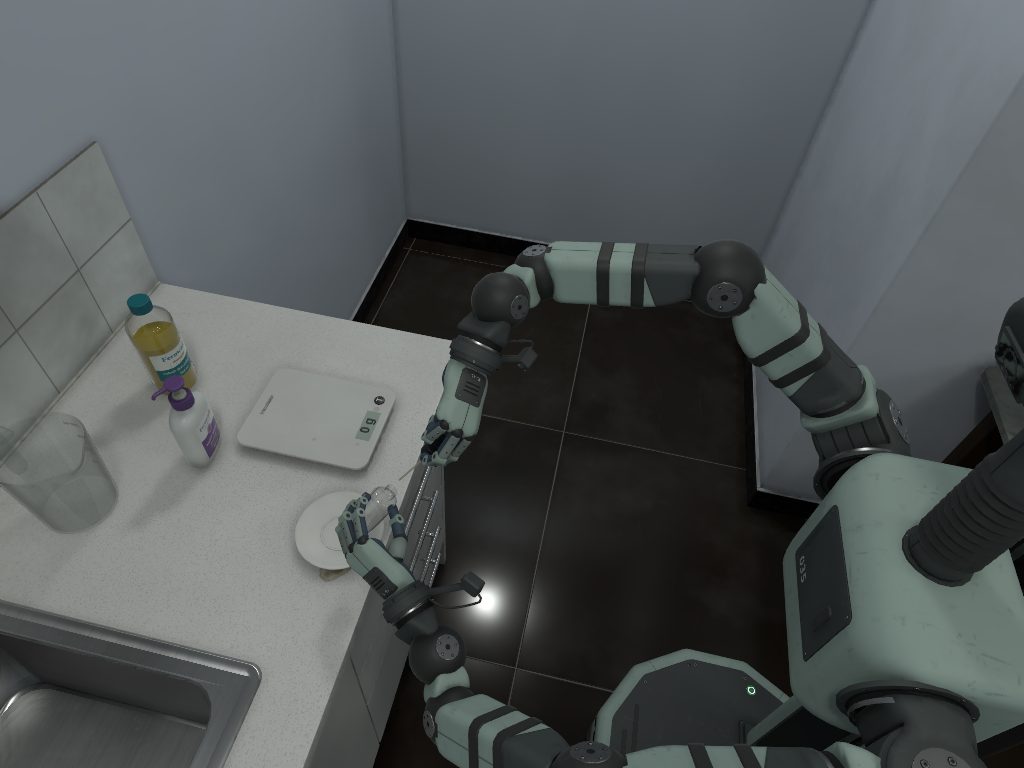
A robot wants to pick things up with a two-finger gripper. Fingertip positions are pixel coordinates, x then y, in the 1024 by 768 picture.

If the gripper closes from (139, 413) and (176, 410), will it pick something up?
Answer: No

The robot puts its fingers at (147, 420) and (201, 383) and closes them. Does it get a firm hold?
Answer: Yes

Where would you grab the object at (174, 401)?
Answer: [[166, 418], [197, 378]]

